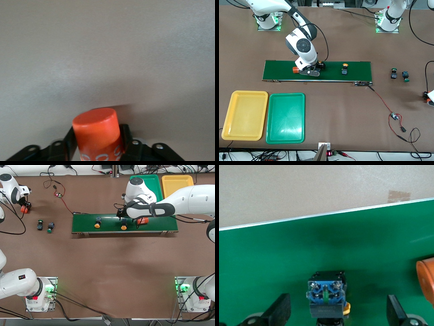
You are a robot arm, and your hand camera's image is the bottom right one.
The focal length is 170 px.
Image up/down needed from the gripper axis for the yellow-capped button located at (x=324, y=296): up
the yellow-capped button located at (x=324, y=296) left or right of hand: left
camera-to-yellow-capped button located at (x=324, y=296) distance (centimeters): 14
